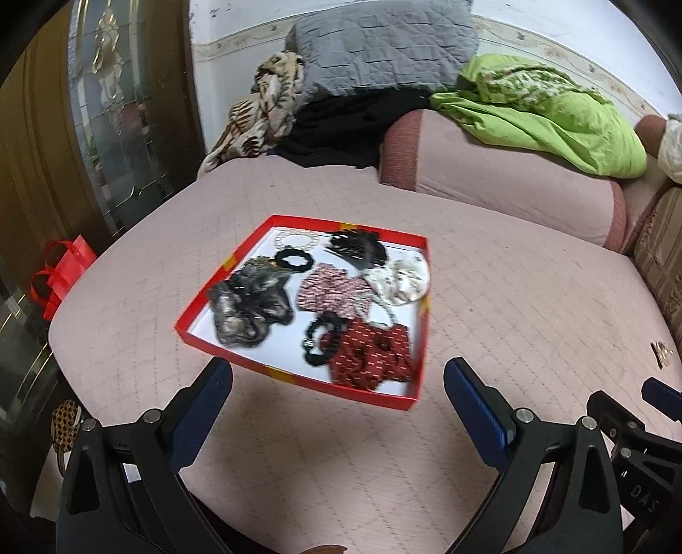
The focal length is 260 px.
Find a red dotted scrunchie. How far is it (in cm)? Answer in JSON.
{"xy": [371, 358], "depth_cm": 22.1}
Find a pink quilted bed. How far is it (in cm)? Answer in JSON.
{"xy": [511, 307], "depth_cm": 32.2}
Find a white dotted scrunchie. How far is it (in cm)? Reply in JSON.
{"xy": [400, 277], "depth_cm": 29.5}
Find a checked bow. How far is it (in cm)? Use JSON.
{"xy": [328, 290], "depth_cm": 28.5}
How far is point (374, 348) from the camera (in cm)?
23.4
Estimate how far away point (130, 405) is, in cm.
20.4
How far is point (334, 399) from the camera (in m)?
0.232
